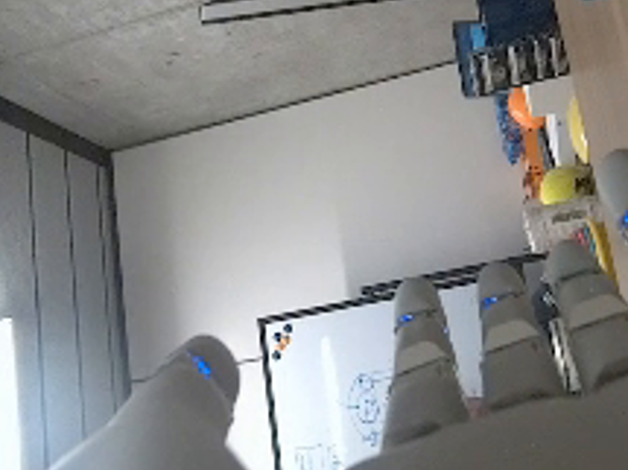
Camera-to-point (281, 348) range? 7.1 ft.
How far into the scene is point (112, 293), counting from the camera? 8.5 ft.
Please determine how far apart point (36, 462) and point (54, 424) are. 0.4 ft.
